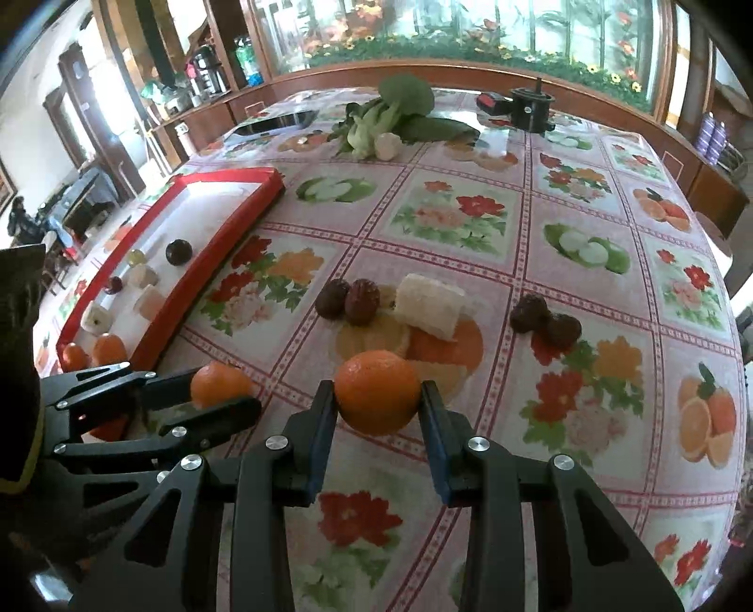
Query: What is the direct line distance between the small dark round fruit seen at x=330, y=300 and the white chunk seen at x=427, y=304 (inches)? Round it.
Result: 2 inches
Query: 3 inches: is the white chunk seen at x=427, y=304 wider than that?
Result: no
